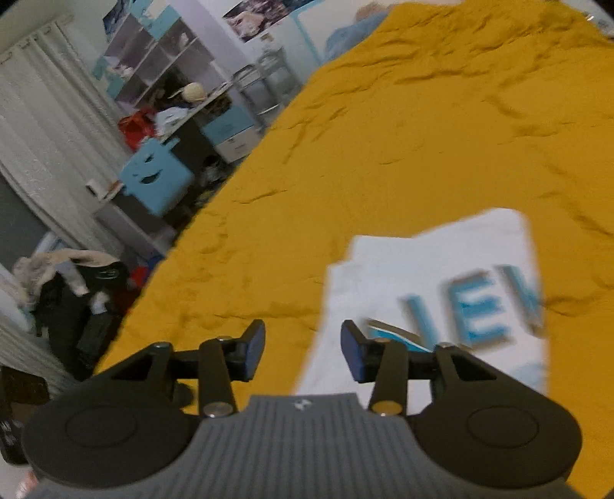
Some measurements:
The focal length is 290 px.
distance camera the point at x=361, y=280
[centimeters]
36.2 centimeters.
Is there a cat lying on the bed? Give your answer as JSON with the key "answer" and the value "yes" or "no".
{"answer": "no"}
What's the depth of the point at x=73, y=356 in this frame, in centimeters?
144.1 centimeters.
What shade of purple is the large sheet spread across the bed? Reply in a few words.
Not purple; it's mustard yellow.
Give me the depth of the blue chair @ x=154, y=180. [centimeters]
165.7 centimeters.
Depth reading at the point at x=545, y=242, in centimeters?
26.1 centimeters.
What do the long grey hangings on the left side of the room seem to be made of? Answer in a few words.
Fabric
